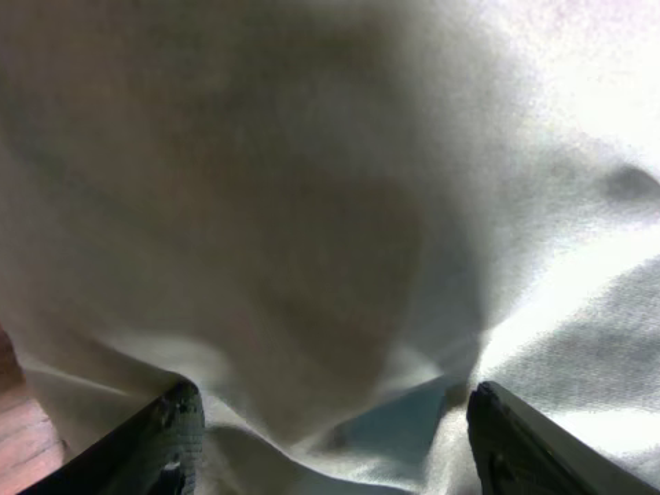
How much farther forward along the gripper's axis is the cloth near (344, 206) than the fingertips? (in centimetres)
~0.8 cm
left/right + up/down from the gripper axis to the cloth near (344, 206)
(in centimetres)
right 0.2 cm, up 4.2 cm
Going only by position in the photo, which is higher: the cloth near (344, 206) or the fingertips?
the cloth near (344, 206)
